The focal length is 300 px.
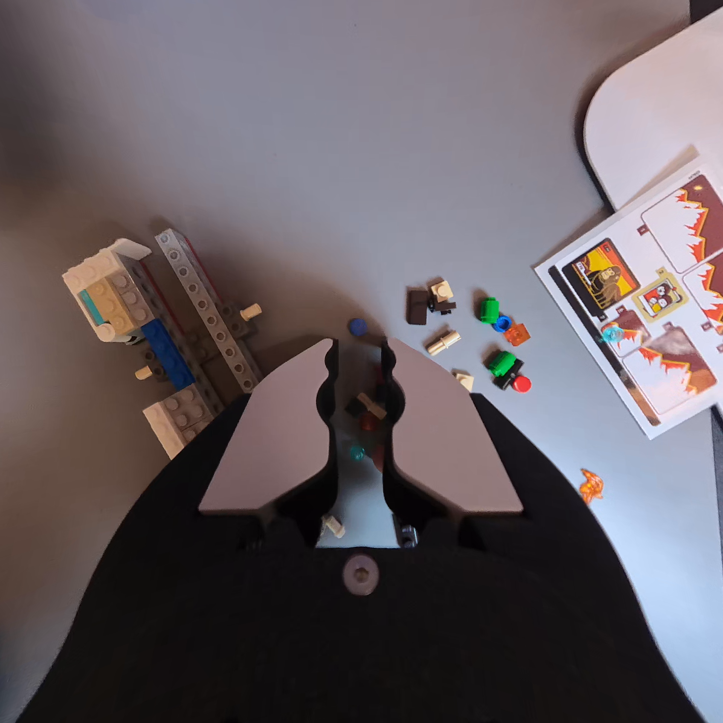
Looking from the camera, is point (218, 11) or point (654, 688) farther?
point (218, 11)

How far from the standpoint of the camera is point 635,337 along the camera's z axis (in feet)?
0.463

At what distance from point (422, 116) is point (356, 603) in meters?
0.180

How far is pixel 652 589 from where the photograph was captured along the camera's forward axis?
14.9 cm

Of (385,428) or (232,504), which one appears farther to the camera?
(385,428)

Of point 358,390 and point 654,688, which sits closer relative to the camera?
point 654,688

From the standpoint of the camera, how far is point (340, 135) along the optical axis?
0.466 feet

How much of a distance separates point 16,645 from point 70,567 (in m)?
0.053

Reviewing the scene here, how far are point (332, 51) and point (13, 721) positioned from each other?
1.231 ft

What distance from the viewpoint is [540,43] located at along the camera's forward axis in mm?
137

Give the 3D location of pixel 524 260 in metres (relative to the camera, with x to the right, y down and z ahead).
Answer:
(0.077, -0.048, 0.143)

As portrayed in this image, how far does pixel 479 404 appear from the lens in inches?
3.56

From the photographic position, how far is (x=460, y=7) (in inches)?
5.41

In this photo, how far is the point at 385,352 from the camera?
11.9 cm

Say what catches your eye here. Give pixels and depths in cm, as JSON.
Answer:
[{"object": "sticker sheet", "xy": [645, 305], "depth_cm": 13.9}, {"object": "tan pin", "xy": [442, 342], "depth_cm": 14.1}, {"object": "red stud", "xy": [520, 384], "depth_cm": 14.3}, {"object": "grey table", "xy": [352, 137], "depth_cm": 14.2}, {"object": "blue round stud", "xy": [358, 327], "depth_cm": 14.4}, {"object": "part-built Lego model", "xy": [172, 336], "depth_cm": 14.0}]

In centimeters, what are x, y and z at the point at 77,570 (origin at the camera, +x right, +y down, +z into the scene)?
(-14.6, 10.8, 15.6)

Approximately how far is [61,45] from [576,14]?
23.7 cm

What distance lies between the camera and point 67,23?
0.466 feet
